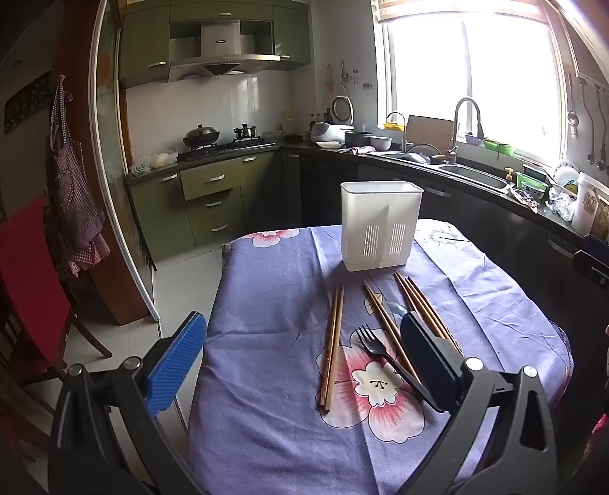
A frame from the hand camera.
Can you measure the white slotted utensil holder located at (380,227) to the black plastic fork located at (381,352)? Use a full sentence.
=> The black plastic fork located at (381,352) lies at a distance from the white slotted utensil holder located at (380,227) of about 21.2 cm.
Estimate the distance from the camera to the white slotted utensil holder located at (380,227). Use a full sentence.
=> The white slotted utensil holder located at (380,227) appears at a camera distance of 39.4 cm.
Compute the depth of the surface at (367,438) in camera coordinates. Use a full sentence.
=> From where the picture was taken, the surface at (367,438) is about 18.1 cm away.
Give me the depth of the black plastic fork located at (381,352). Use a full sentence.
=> The image puts the black plastic fork located at (381,352) at a depth of 28.1 cm.
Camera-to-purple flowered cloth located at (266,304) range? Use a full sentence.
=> Seen from the camera, the purple flowered cloth located at (266,304) lies at a depth of 37.6 cm.
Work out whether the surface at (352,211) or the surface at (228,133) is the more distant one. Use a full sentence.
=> Measured from the camera, the farther of the surface at (352,211) and the surface at (228,133) is the surface at (228,133).
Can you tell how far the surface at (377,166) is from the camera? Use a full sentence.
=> The distance between the lens and the surface at (377,166) is 112.6 cm.
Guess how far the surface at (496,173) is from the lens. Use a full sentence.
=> The camera depth at the surface at (496,173) is 96.1 cm.
